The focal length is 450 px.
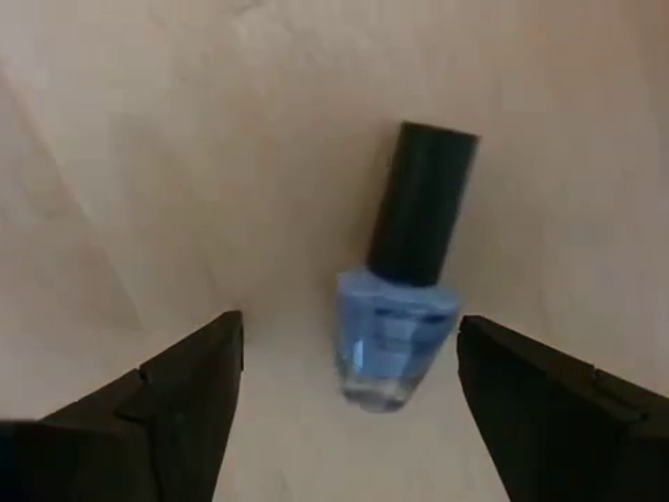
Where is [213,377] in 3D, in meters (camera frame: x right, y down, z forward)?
(-0.022, 0.023, 0.079)

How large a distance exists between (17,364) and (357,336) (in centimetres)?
8.8

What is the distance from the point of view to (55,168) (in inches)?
3.76

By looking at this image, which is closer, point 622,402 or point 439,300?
point 622,402

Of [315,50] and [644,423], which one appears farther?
[315,50]

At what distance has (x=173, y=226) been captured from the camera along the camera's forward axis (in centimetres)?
10.2

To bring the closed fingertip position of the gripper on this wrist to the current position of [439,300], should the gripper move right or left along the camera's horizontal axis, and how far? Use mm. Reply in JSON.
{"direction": "right", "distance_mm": 19}

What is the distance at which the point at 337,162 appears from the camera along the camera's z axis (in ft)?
0.329

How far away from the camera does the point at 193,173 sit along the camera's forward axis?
0.098m

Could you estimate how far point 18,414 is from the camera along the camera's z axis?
0.114 metres

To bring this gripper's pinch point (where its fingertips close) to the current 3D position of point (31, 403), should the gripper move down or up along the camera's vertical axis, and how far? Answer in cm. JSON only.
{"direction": "down", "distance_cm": 2.2}

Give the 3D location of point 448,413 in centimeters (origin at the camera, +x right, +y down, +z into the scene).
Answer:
(3.0, 4.4, 12.3)

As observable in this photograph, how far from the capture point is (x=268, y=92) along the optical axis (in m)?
0.095

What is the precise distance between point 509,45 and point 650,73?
0.103 feet

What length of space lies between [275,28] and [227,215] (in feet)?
0.134

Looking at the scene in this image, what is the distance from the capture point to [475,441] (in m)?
0.127

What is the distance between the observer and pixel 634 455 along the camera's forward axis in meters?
0.057

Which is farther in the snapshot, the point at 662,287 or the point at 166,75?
the point at 662,287

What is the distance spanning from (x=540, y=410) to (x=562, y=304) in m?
0.049

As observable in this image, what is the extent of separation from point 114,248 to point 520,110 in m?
0.096

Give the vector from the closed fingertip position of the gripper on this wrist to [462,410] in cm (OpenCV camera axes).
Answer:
(3.1, 2.4, 1.4)

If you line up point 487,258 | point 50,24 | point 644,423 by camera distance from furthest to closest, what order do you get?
1. point 487,258
2. point 50,24
3. point 644,423

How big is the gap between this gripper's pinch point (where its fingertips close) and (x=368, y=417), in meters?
0.029

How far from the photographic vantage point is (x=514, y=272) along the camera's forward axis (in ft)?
0.367

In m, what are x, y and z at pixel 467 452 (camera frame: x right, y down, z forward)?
(0.037, 0.056, 0.128)

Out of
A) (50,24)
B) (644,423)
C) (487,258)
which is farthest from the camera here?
(487,258)

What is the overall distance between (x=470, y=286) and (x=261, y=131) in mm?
62
